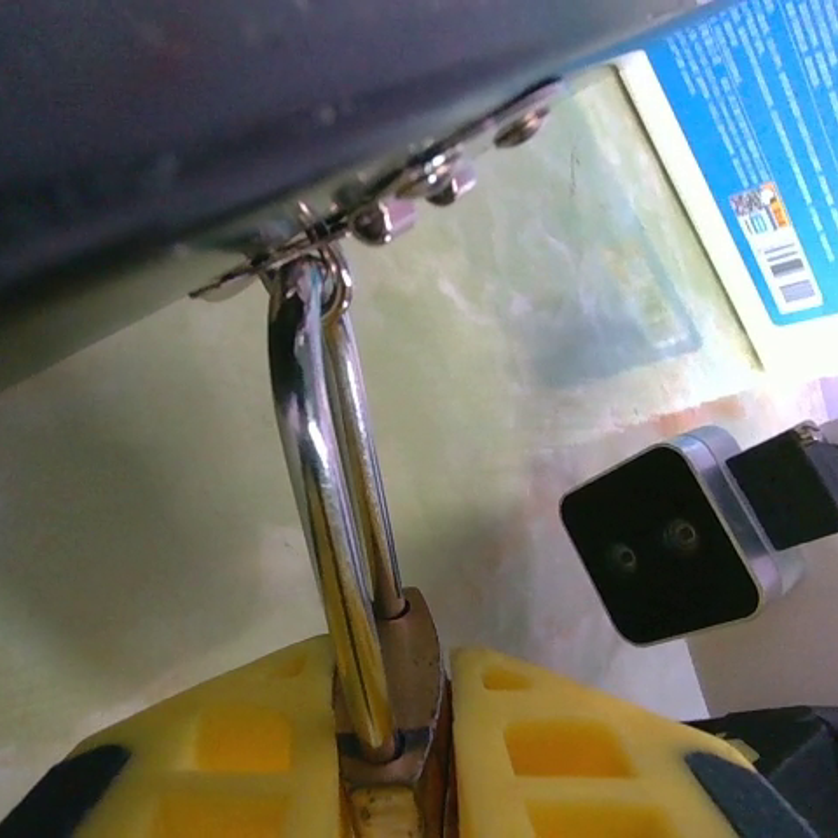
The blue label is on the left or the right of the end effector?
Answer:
right
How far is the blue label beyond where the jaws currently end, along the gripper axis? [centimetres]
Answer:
25
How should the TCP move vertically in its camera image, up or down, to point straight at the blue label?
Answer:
up
